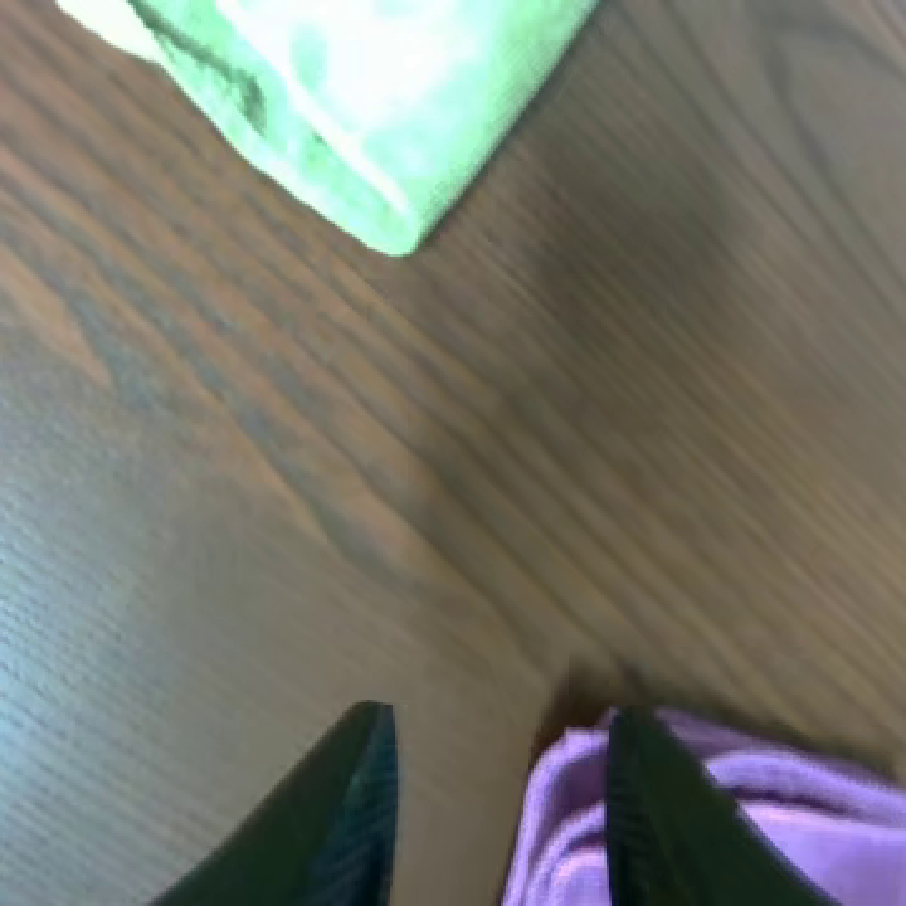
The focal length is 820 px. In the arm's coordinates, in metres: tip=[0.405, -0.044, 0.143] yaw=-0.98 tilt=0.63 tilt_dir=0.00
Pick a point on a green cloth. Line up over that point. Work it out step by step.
Green cloth: at (363, 91)
Spot straight below the gripper: (294, 597)
Gap right in the picture ≈ 0.008 m
Gap up in the picture ≈ 0.133 m
Picture right, in the arm's axes = (cos(yaw), sin(yaw)) = (cos(-0.98), sin(-0.98)) = (0.557, -0.830)
Picture up, in the arm's axes = (-sin(yaw), cos(yaw)) = (0.830, 0.557)
Move = gap right × picture right + gap up × picture up = 0.008 × (0.557, -0.830) + 0.133 × (0.830, 0.557) = (0.115, 0.067) m
Goal = tip + move = (0.405, -0.044) + (0.115, 0.067) = (0.520, 0.023) m
Distance to move = √(0.115² + 0.067²) = 0.133 m
Lined up before the move (within 0.02 m)? 0.133 ≥ 0.02, so no
